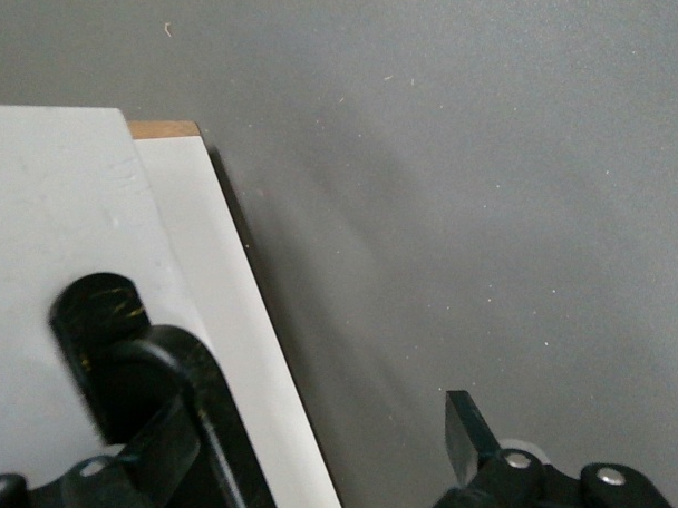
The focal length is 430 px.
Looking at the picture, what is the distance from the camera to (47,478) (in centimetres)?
11.7

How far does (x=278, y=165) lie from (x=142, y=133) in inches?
3.12

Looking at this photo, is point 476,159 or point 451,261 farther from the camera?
point 451,261

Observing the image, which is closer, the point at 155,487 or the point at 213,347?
the point at 155,487

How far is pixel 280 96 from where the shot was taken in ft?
0.86

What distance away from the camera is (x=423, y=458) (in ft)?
0.98

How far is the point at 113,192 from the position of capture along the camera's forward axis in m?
0.15

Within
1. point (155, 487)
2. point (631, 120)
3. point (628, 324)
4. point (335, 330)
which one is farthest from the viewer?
point (335, 330)

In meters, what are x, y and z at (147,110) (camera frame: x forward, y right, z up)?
(0.302, -0.132, 0.099)

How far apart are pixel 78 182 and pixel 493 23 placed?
194 mm

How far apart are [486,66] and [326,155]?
0.329ft

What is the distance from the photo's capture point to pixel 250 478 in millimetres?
135

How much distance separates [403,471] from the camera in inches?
12.13

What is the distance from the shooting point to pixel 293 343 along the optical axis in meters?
0.31

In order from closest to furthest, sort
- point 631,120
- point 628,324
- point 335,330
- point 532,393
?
point 631,120, point 628,324, point 532,393, point 335,330

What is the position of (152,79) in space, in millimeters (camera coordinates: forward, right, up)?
(293, -126, 118)

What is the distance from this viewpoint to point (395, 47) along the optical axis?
0.23 m

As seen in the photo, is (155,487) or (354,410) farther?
(354,410)

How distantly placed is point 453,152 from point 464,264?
0.06m

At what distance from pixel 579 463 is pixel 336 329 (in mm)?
170

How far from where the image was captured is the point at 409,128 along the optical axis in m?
0.24

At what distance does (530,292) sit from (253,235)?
17.9 cm

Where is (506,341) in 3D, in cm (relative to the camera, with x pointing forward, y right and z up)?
(25.1, 9.9, -5.2)
